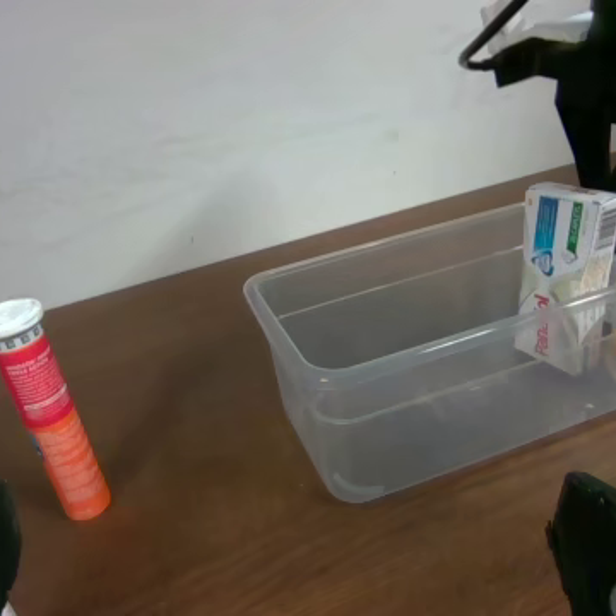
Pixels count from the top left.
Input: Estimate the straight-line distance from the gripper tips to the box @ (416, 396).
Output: 0.201 metres
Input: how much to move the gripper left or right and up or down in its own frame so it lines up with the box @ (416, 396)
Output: right: 0.065 metres, down: 0.093 metres
